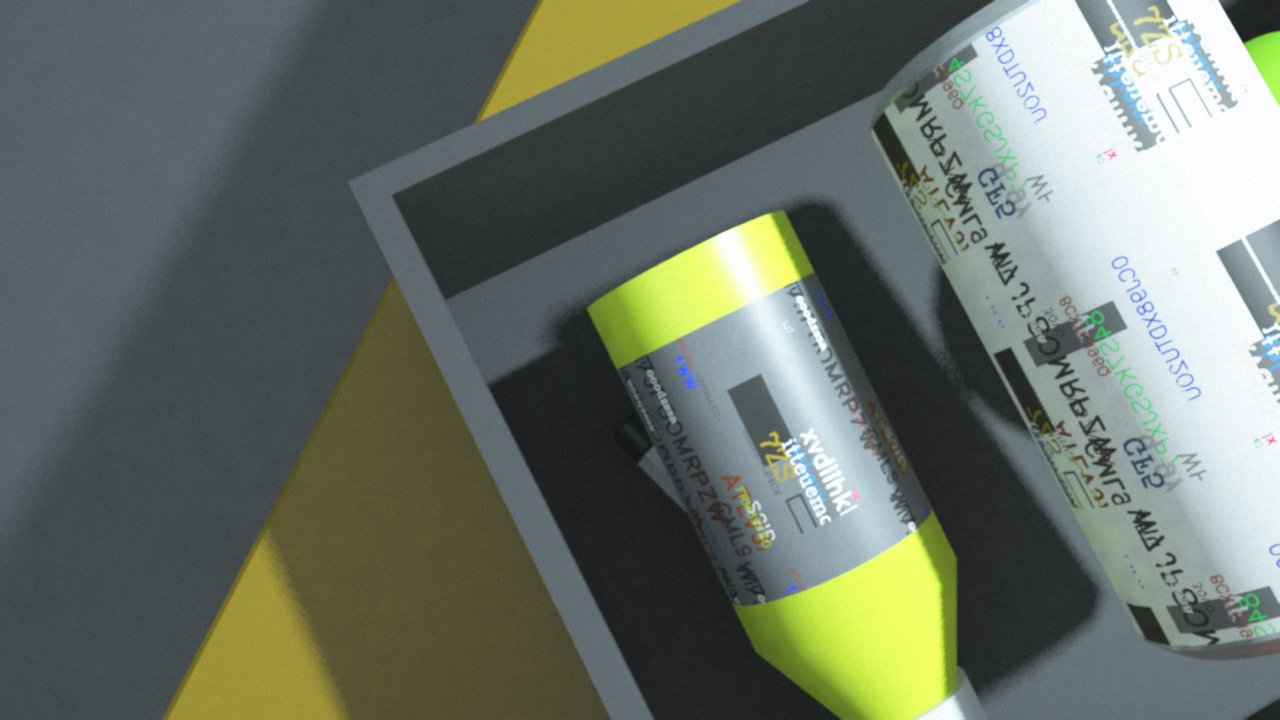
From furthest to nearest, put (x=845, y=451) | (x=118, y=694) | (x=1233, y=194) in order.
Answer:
1. (x=118, y=694)
2. (x=845, y=451)
3. (x=1233, y=194)

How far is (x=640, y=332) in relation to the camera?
235 mm

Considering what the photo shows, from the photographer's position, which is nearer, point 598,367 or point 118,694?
point 598,367

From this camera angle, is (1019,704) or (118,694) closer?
(1019,704)

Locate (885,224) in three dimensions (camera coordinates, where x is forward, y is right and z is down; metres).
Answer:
(0.310, 0.067, -0.037)

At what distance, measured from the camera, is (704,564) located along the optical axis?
11.28 inches

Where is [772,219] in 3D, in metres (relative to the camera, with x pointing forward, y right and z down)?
(0.239, 0.028, -0.029)

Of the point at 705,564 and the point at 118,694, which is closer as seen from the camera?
the point at 705,564

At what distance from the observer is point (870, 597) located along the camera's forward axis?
0.749 feet

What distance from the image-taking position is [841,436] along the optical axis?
9.11 inches

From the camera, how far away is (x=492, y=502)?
0.293m

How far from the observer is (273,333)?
1.024 meters

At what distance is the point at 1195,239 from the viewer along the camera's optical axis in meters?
0.189

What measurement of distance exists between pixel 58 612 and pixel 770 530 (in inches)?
35.91

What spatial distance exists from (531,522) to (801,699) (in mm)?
101

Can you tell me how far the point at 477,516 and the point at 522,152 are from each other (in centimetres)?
9.8

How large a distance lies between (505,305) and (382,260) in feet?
2.526

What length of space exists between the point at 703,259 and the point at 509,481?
59mm

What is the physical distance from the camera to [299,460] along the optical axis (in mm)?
296

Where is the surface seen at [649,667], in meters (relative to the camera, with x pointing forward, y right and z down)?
(0.280, 0.002, 0.076)

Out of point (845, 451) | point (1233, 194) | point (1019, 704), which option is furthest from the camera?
point (1019, 704)

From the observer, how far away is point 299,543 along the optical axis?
0.950ft

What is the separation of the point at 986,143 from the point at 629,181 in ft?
0.359
